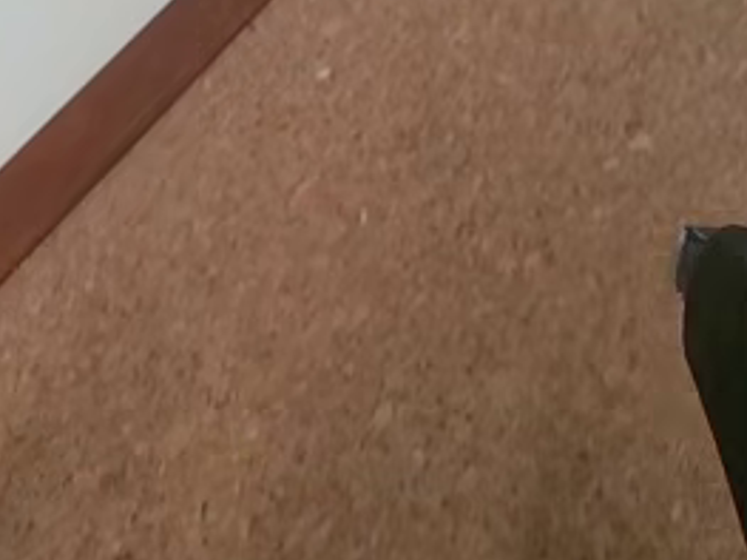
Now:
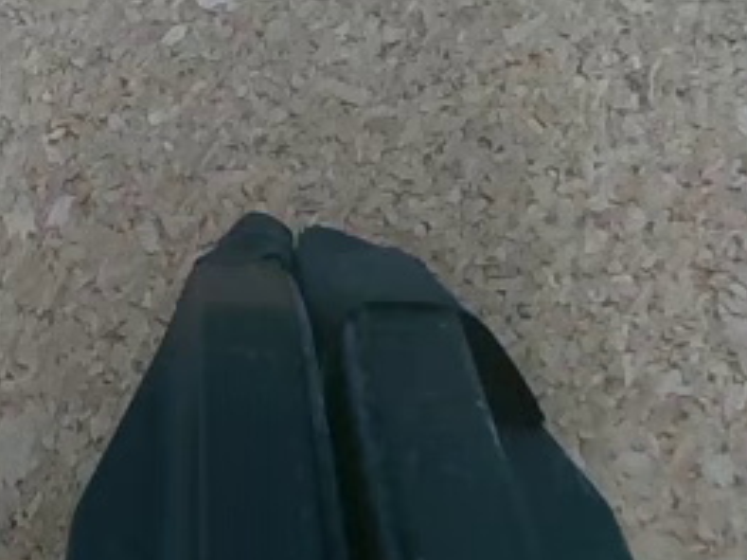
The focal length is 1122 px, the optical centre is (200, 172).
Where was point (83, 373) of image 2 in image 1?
[548, 356]
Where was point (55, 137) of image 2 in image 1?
[529, 216]
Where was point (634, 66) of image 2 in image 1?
out of view
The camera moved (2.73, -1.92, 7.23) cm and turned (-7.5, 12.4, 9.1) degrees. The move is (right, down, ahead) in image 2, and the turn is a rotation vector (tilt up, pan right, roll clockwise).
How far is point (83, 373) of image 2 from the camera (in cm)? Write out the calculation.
In image 1: (548, 356)
Lens distortion: small
With the camera's turn undone = (548, 356) rotated by (7.5, -12.4, -9.1) degrees = (305, 167)
Shift in x = 305 - 83 = 222 px
Pixels from centre = 305 - 200 = 105 px
Depth = (focal length * move right - pixels from centre * move ahead) / shift = (1122 * 2.73 - 105 * 7.23) / 222 = (3063.06 - 759.15) / 222 = 2303.91 / 222 = 10.4 cm
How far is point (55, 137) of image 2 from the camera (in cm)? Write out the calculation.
In image 1: (529, 216)
Lens distortion: small
With the camera's turn undone = (529, 216) rotated by (7.5, -12.4, -9.1) degrees = (270, 38)
Shift in x = 270 - 55 = 215 px
Pixels from centre = 270 - 200 = 70 px
Depth = (focal length * move right - pixels from centre * move ahead) / shift = (1122 * 2.73 - 70 * 7.23) / 215 = (3063.06 - 506.1) / 215 = 2556.96 / 215 = 11.9 cm
